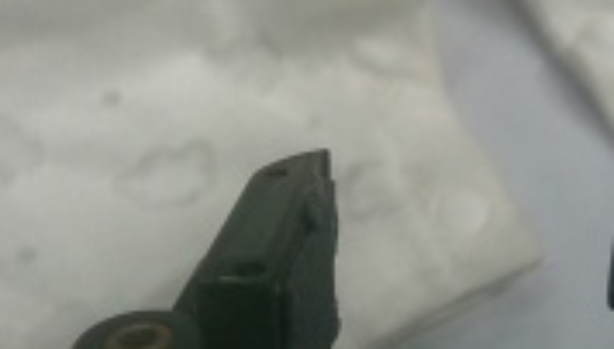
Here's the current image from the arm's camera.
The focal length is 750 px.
Measured from the camera, the point at column 426, row 209 is 0.14 metres away.
The point at column 108, row 167 has a depth from the camera of 0.13 metres.
Along the camera's viewing axis, the point at column 191, row 39 is 0.16 metres out.
The camera sees the point at column 536, row 25 at a depth of 0.17 metres.
The straight-line distance between the point at column 426, row 209 and the point at column 81, row 115 is 0.06 metres.
In this image, the depth of the point at column 81, row 115 is roughly 0.14 metres.
Seen from the camera, the point at column 453, row 209 lies at a depth of 0.14 metres.
The estimated depth of the point at column 322, row 136 from the camera is 0.14 metres.
